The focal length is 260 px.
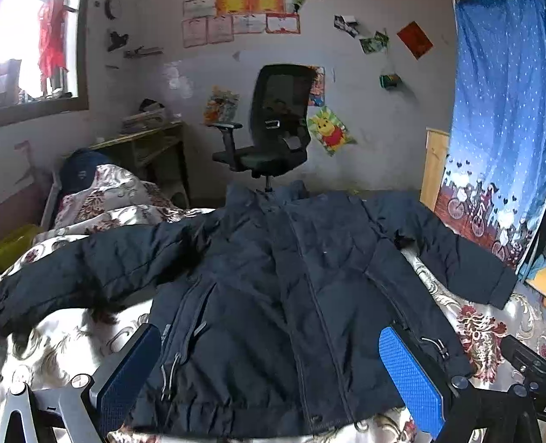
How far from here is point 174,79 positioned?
1762mm

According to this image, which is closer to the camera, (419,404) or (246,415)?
(419,404)

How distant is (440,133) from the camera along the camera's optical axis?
131.7 cm

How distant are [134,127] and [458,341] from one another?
1.972 metres

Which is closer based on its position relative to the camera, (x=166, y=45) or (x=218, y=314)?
(x=218, y=314)

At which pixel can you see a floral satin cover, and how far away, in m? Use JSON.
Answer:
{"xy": [56, 346], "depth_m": 0.250}

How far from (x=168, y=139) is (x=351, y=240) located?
144.9cm

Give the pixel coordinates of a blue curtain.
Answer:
(507, 115)

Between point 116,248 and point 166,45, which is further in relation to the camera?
point 166,45

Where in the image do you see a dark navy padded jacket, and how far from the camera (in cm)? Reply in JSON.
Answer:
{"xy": [279, 295], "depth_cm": 41.8}

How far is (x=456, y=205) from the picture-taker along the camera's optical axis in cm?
104.9

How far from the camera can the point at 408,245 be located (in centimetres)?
54.4

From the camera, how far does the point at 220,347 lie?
0.285m

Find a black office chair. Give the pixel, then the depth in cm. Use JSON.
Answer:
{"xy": [271, 123], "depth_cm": 124.2}

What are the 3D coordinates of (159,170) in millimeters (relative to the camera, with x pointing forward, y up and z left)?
(2051, 463, 968)

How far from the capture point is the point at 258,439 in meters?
0.220

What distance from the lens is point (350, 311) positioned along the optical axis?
37.4 cm

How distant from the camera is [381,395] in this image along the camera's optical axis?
25.3 cm

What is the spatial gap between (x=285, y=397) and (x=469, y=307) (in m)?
0.402

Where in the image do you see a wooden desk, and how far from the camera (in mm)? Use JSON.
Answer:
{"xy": [144, 144], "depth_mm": 1182}

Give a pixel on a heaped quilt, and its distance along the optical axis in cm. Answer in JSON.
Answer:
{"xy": [111, 199], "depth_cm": 69.5}

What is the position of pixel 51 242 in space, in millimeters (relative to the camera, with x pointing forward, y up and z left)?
(409, -29, 484)

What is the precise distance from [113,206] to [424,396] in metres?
0.842
